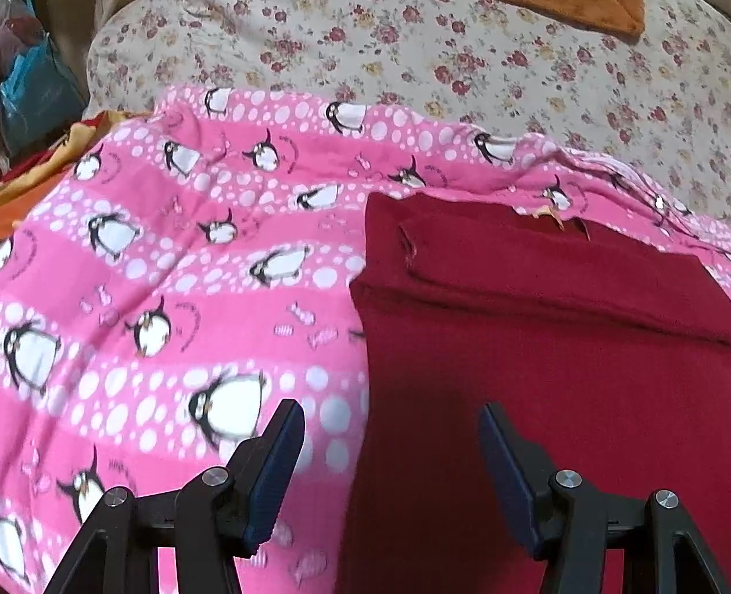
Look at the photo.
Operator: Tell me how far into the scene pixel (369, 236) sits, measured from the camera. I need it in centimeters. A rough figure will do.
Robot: The distance from the camera to pixel (369, 236) is 30 centimeters.
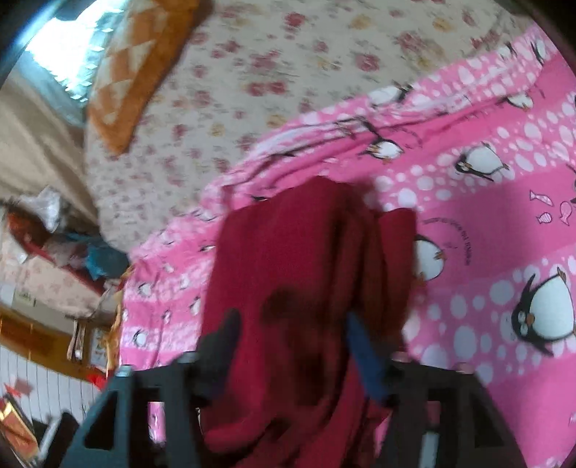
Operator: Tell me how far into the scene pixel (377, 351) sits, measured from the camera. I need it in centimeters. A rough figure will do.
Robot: The distance from the camera to pixel (377, 351) is 8 centimeters.
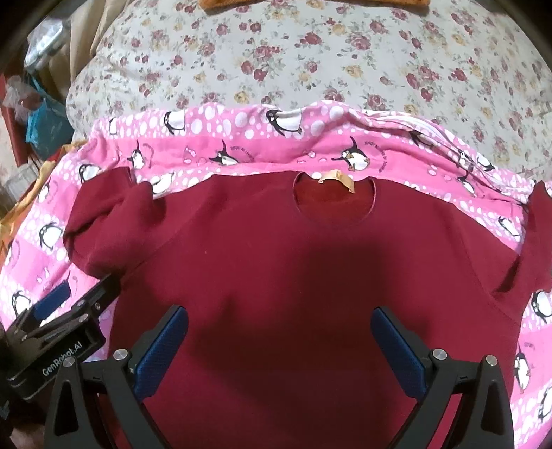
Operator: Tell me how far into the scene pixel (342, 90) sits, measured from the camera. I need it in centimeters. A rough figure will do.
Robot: The distance from the camera to pixel (342, 90) is 27 centimeters.
